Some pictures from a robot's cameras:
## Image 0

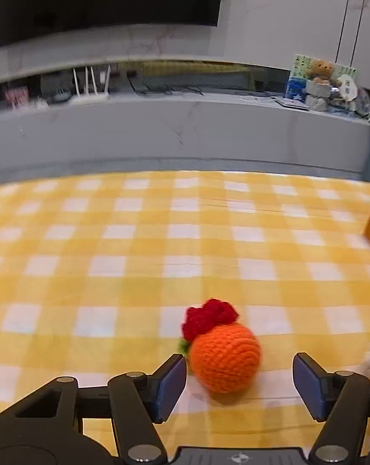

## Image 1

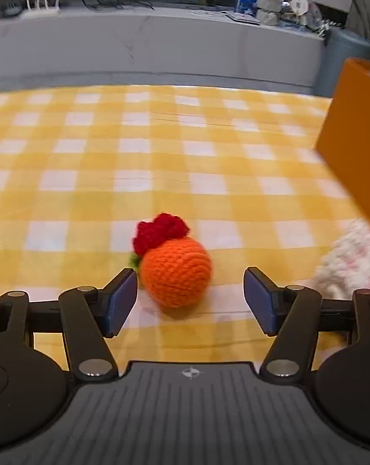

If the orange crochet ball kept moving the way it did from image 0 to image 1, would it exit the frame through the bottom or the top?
the top
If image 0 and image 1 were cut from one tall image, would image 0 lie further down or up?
up
